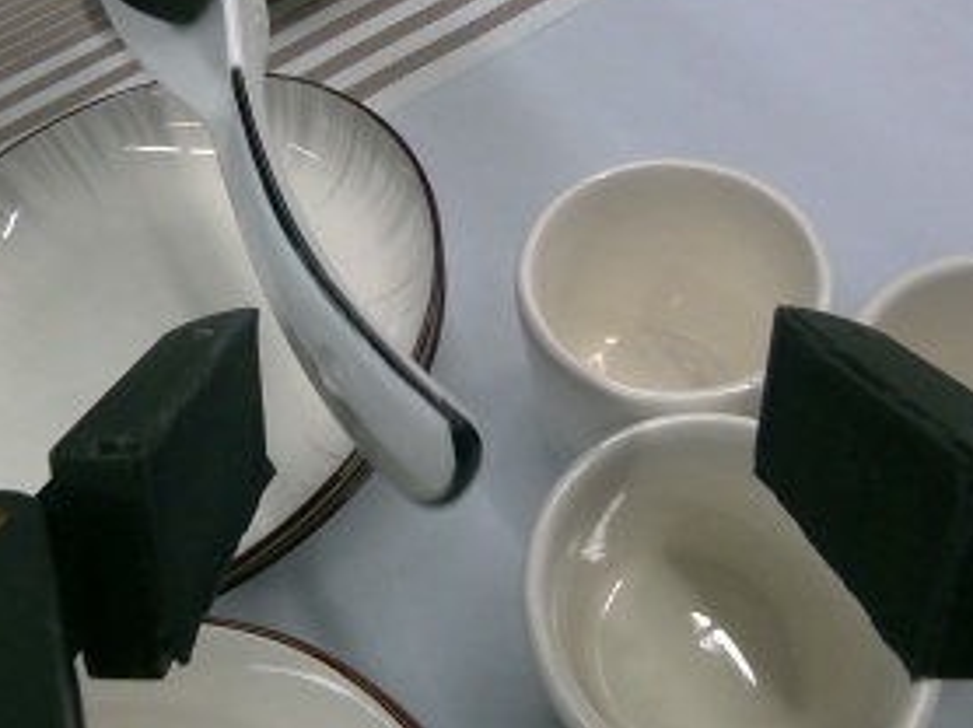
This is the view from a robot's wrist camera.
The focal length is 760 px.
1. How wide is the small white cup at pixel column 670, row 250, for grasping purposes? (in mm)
60 mm
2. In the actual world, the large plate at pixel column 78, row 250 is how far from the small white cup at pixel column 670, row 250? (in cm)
19.8 cm
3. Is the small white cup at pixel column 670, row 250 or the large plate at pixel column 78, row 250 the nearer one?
The small white cup
